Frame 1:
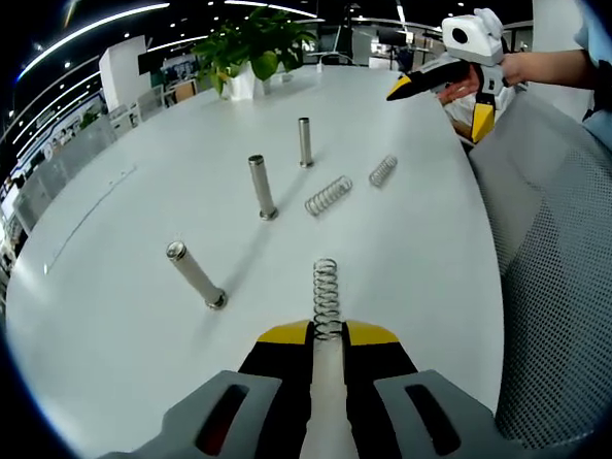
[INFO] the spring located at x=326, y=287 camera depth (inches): 5.6
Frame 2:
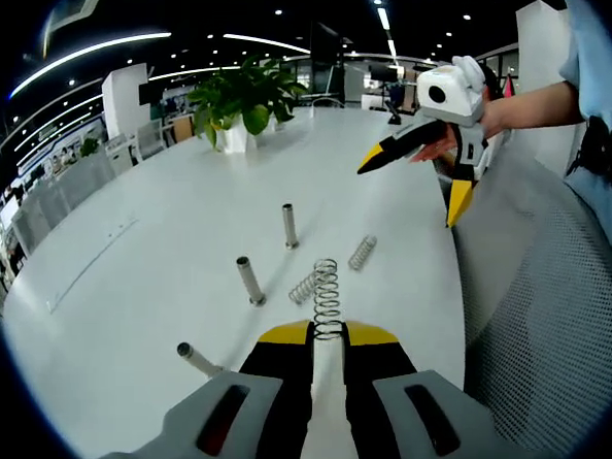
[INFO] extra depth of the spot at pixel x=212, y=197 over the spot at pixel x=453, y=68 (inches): 9.9
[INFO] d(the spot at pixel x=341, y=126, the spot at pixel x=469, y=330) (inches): 36.4
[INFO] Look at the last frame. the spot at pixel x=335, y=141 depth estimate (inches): 26.5
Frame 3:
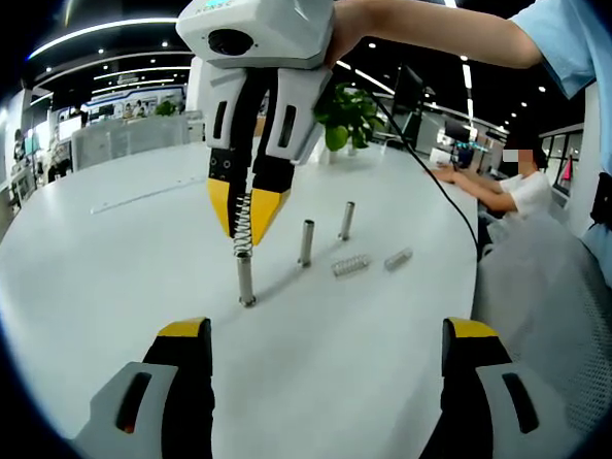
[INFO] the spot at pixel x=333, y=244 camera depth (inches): 12.1
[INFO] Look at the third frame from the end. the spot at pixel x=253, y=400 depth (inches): 1.8
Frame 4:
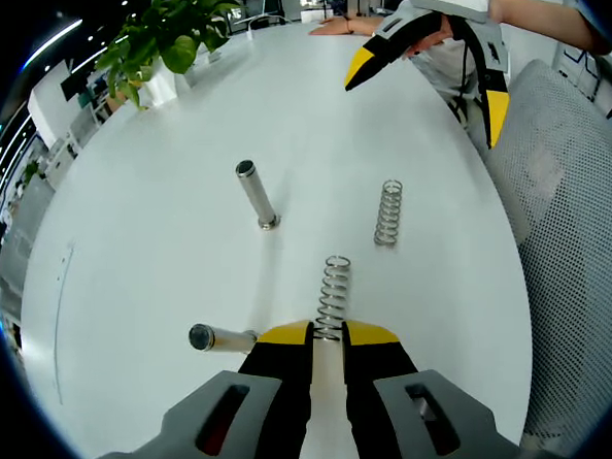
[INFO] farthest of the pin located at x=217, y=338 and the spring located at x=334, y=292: spring
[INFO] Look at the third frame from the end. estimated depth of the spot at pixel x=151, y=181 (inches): 21.4
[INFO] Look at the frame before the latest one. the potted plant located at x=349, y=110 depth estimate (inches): 23.3
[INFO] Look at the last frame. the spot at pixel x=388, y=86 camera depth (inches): 10.7
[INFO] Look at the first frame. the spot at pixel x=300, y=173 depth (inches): 9.4
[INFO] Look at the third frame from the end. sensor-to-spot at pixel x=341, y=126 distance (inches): 35.2
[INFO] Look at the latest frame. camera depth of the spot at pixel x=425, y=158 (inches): 7.1
